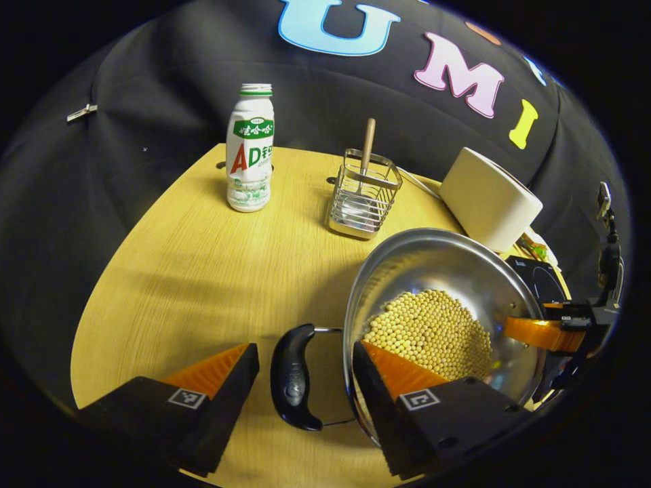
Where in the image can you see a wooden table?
(199, 271)
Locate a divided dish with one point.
divided dish not visible
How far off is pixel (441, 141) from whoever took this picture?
22.2 inches
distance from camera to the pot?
9.3 inches
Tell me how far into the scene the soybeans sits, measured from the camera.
7.9 inches
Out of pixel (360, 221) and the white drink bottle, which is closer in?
the white drink bottle
